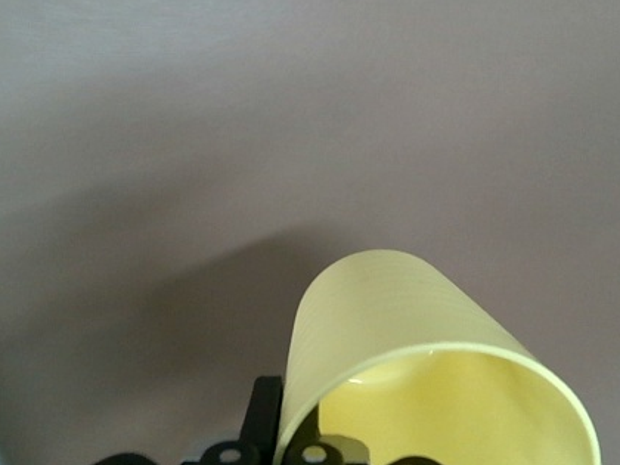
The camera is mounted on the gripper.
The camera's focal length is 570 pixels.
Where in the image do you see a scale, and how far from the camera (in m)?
not in the image
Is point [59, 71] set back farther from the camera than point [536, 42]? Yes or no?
no
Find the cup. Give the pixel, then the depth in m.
[436, 402], 0.198 meters
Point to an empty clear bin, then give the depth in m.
not in frame
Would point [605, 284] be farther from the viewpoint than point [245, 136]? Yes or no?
yes
